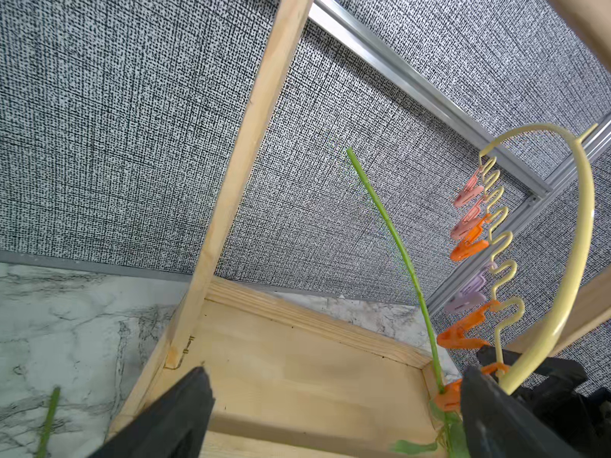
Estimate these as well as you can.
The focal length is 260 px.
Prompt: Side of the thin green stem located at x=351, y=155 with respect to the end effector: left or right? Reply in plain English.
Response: To reach the thin green stem located at x=351, y=155, the hand has to go right.

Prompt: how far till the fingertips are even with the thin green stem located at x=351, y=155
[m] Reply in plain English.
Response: To be level with the thin green stem located at x=351, y=155, the gripper must still advance 0.425 m.

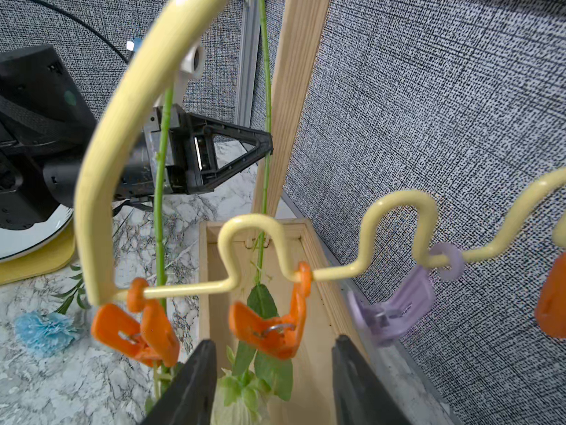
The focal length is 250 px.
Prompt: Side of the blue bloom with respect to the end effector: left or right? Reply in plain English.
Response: To reach the blue bloom, the hand has to go left.

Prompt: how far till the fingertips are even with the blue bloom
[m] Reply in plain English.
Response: To be level with the blue bloom, the gripper must still advance 0.165 m.

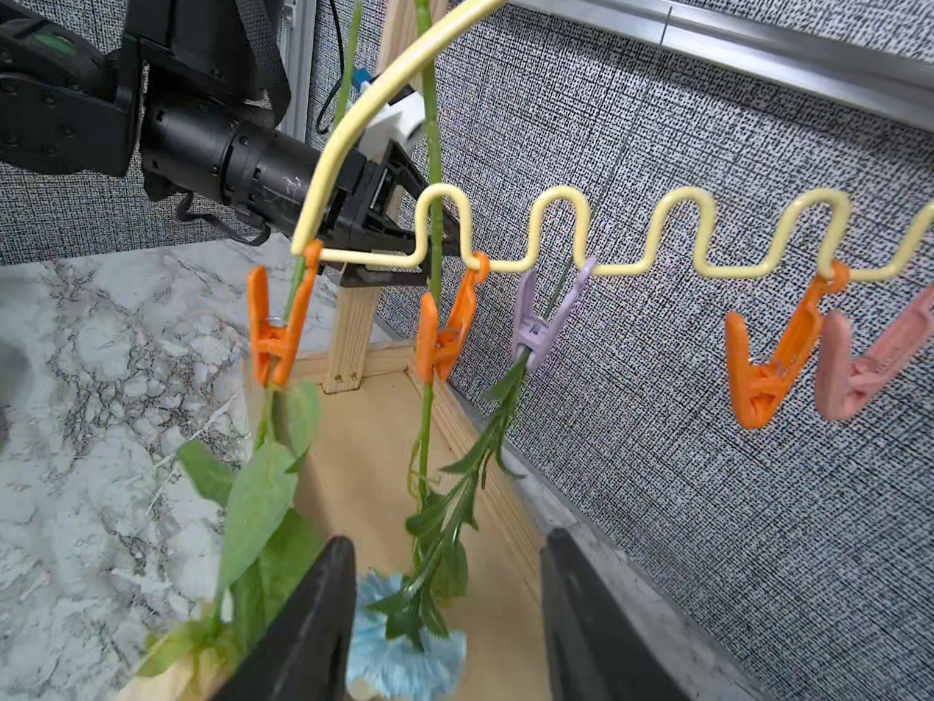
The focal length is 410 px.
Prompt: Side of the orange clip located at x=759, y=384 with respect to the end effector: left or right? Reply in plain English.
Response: To reach the orange clip located at x=759, y=384, the hand has to go right.

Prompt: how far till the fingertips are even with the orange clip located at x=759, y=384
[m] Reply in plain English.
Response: To be level with the orange clip located at x=759, y=384, the gripper must still advance 0.093 m.

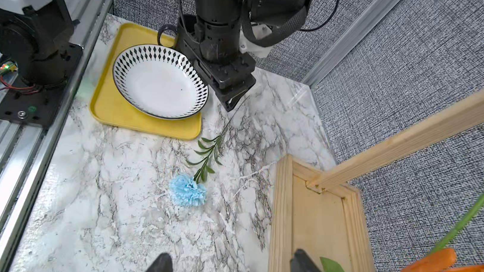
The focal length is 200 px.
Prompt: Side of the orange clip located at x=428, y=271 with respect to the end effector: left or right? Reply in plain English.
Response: To reach the orange clip located at x=428, y=271, the hand has to go right.

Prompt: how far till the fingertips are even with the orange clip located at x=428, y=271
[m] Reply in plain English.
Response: To be level with the orange clip located at x=428, y=271, the gripper must still advance 0.052 m.

